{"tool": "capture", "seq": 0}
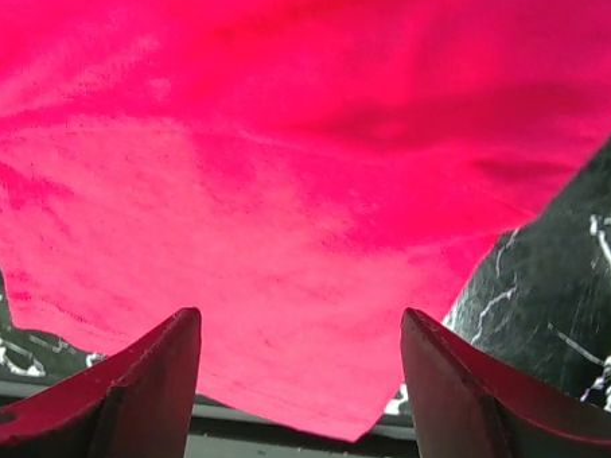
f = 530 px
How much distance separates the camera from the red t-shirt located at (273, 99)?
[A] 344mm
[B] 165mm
[B]
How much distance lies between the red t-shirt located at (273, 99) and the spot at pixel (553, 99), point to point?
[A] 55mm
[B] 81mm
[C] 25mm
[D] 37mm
[B]
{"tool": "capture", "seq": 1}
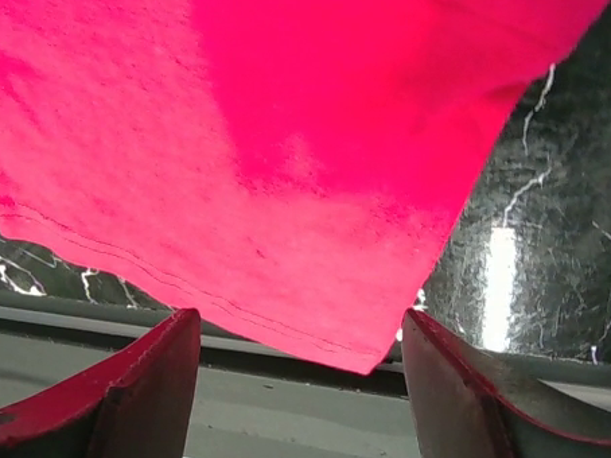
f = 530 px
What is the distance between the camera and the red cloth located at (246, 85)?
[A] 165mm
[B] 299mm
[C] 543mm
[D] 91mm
[A]
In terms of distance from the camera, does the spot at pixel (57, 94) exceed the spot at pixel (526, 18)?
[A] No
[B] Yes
[B]
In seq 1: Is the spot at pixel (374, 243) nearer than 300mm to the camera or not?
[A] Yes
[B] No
[A]
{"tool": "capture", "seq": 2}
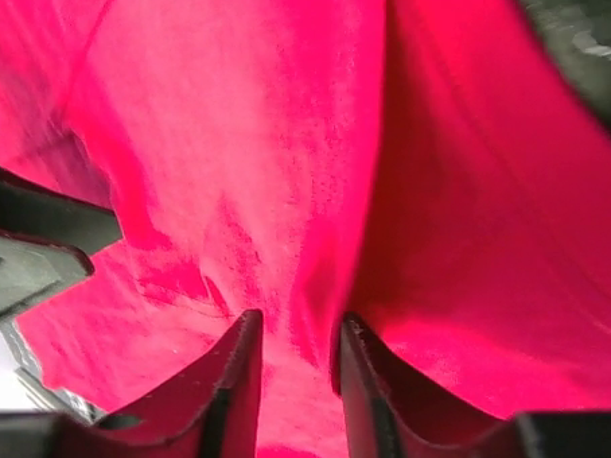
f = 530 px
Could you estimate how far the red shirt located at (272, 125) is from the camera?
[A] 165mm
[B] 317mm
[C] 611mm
[A]
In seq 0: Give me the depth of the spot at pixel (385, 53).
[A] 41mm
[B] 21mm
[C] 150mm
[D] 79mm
[C]
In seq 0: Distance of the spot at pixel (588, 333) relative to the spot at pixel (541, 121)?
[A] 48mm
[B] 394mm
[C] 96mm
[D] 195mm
[C]
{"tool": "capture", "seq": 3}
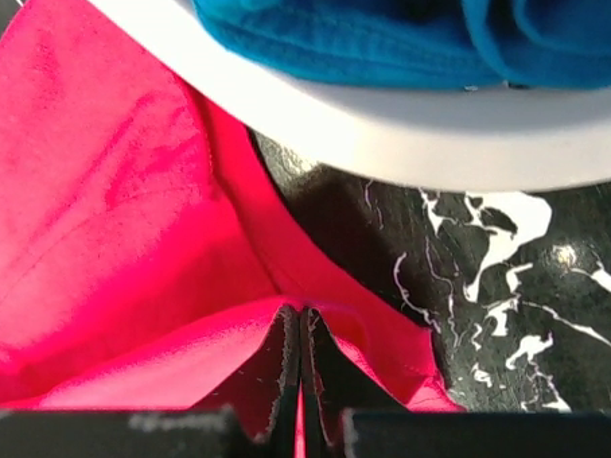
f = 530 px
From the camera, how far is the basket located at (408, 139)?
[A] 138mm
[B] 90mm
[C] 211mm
[B]
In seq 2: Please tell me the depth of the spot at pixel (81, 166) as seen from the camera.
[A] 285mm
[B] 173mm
[A]
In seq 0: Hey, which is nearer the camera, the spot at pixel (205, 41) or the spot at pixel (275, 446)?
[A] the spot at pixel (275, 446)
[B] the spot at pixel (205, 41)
[B]
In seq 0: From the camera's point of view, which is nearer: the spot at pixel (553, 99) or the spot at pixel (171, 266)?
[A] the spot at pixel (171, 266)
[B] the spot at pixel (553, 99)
[B]
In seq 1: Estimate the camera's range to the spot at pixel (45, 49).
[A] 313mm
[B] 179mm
[B]
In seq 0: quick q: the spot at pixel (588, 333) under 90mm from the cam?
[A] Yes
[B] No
[B]
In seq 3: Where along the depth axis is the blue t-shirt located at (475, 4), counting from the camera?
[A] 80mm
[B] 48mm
[A]
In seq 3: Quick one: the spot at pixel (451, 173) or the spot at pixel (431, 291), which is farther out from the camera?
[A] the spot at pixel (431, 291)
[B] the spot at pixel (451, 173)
[A]
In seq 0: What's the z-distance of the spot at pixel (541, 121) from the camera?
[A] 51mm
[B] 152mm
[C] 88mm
[B]
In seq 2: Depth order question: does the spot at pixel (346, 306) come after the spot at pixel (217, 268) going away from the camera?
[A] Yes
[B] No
[B]
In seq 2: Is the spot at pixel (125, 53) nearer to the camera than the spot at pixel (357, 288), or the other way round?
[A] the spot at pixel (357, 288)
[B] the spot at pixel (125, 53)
[A]
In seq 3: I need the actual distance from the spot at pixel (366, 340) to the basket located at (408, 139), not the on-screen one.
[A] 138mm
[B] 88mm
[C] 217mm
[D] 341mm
[A]
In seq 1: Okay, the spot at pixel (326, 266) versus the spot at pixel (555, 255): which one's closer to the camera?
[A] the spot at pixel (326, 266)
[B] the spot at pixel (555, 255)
[B]
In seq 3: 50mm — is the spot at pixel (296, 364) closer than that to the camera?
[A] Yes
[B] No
[B]
